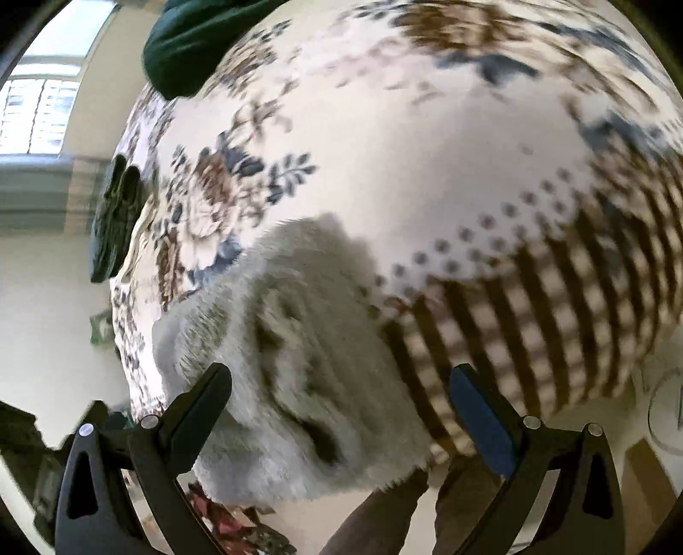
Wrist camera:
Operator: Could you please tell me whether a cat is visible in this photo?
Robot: No, there isn't one.
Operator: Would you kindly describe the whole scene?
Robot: The photo shows a bed with a cream cover patterned with flowers, dots and brown checks, seen at a tilt. A crumpled, fluffy grey cloth lies near the edge, between the dark fingers of a gripper, and some dark green fabric rests farther back. A bright window and a curtain are visible at the upper left.
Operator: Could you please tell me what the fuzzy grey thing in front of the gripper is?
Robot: It appears to be a crumpled piece of soft, fluffy fabric, such as a towel or blanket.
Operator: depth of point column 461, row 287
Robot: 17.8 centimetres
